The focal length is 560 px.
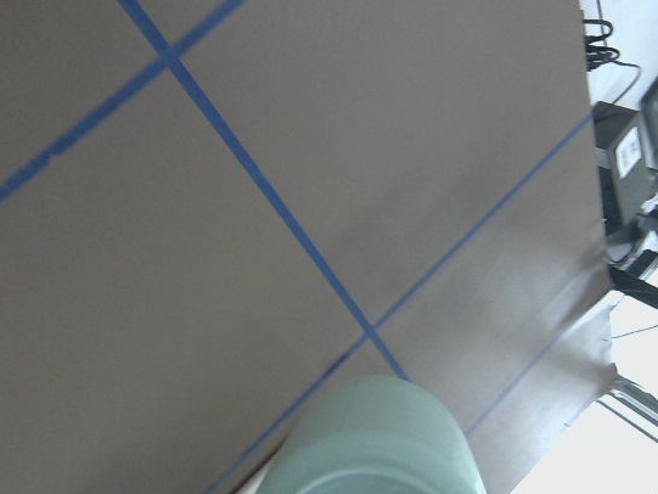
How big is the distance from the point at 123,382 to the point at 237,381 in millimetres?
120

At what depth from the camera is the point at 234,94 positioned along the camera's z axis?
0.432 metres

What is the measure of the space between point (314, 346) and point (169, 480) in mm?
201

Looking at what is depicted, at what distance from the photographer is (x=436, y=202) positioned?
625mm

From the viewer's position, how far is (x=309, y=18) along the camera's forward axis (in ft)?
1.448

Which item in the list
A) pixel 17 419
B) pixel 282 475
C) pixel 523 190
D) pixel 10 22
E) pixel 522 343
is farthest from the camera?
pixel 522 343

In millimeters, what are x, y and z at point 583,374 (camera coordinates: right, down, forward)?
(505, 253, 1118)

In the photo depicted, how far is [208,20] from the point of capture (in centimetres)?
39.7

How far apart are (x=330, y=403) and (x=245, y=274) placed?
308 millimetres

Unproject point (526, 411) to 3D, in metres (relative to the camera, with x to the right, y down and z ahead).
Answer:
(0.363, 0.304, 1.034)

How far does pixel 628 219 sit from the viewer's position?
40.51 inches

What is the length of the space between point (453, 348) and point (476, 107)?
1.129 feet

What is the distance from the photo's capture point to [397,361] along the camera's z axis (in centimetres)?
71.9

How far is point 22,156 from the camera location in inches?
14.39

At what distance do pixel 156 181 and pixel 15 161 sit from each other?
0.095m

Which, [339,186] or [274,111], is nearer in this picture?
[274,111]

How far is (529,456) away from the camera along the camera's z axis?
1149mm

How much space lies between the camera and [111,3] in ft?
1.172

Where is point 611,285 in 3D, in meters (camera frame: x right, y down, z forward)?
(0.522, 0.071, 1.043)

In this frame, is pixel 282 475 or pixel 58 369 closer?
pixel 282 475

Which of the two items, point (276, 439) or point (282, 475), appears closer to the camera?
point (282, 475)

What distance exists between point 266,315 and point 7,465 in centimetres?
24.9

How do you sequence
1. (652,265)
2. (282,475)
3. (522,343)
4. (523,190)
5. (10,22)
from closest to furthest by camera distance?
(282,475) → (10,22) → (523,190) → (522,343) → (652,265)
